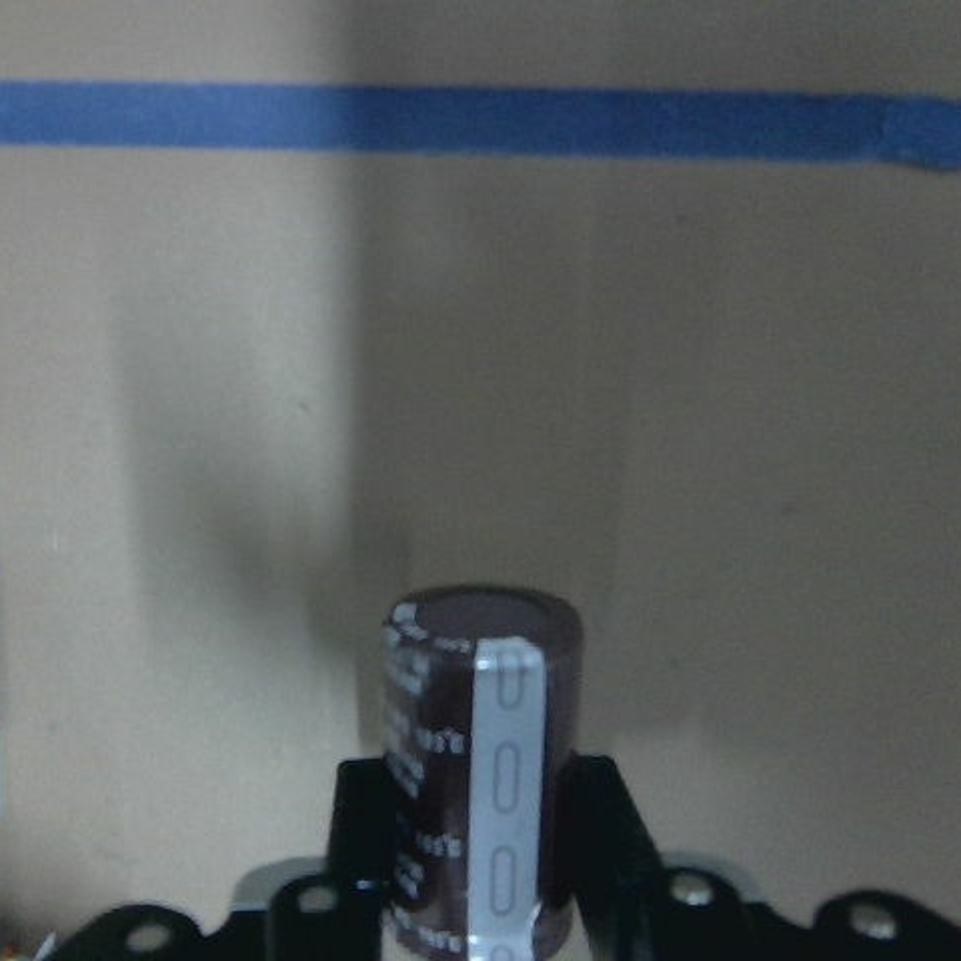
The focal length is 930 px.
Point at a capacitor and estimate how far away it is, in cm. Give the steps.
Location: (479, 659)
Endpoints: (391, 773), (561, 773)
Size in pixels = 561 - 391 = 170 px
Real size: about 2.6 cm
Distance = focal length * real size / size in pixels = 930 * 2.6 / 170 = 14.2 cm
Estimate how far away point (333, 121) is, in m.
0.145
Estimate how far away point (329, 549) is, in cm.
16.4
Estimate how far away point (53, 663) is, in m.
0.176
